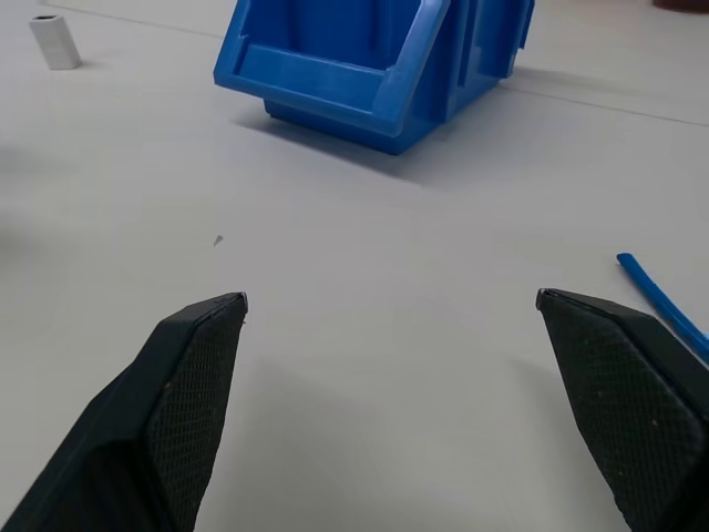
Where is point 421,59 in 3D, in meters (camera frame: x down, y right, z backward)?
(-0.090, 0.030, -0.187)

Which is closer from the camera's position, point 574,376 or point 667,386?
point 667,386

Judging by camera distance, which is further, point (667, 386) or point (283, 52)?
point (283, 52)

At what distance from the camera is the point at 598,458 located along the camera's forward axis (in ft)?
0.255

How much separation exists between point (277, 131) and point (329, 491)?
0.204 meters

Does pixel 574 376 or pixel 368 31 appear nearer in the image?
pixel 574 376

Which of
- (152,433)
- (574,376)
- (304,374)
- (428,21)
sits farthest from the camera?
(428,21)

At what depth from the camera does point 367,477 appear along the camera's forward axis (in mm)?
101

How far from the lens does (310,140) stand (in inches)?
9.56

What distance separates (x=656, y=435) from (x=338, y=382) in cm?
7.2

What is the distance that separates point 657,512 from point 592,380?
0.074 ft

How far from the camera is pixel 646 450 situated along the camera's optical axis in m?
0.065

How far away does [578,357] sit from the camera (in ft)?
0.282

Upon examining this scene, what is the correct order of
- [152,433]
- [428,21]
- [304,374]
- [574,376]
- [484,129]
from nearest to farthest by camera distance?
[152,433]
[574,376]
[304,374]
[428,21]
[484,129]

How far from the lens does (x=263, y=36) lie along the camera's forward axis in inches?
9.32

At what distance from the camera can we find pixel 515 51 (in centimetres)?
25.7

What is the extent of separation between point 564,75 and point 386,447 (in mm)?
306

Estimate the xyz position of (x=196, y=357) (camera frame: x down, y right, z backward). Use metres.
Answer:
(0.015, -0.026, -0.072)

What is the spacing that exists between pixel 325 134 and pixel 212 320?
0.187m

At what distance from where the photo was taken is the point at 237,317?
9.6 cm

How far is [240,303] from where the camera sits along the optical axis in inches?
3.86

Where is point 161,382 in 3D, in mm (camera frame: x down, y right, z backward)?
(17, -28, -63)
